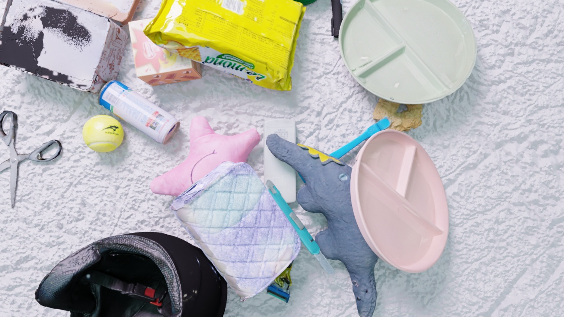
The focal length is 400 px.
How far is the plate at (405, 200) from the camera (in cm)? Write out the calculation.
Opposite edges: (376, 132), (422, 271)
True size parallel to the image plane ≈ 23.6 cm
Size in pixels = √((422 − 376)² + (271 − 132)²) = 146 px
Depth = focal length × true size ÷ size in pixels = 400 × 23.6 ÷ 146 = 64.7 cm
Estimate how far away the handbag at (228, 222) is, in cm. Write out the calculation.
Opposite edges: (196, 181), (273, 281)
True size parallel to the image plane ≈ 20.0 cm
Size in pixels = √((273 − 196)² + (281 − 181)²) = 126 px
Depth = focal length × true size ÷ size in pixels = 400 × 20.0 ÷ 126 = 63.5 cm
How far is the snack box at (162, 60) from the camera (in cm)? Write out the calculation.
Opposite edges: (150, 18), (161, 85)
True size parallel to the image plane ≈ 11.5 cm
Size in pixels = √((161 − 150)² + (85 − 18)²) = 68 px
Depth = focal length × true size ÷ size in pixels = 400 × 11.5 ÷ 68 = 67.6 cm
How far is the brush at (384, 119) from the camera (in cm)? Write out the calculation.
Opposite edges: (329, 154), (421, 117)
True size parallel to the image plane ≈ 17.3 cm
Size in pixels = √((421 − 329)² + (154 − 117)²) = 99 px
Depth = focal length × true size ÷ size in pixels = 400 × 17.3 ÷ 99 = 69.9 cm
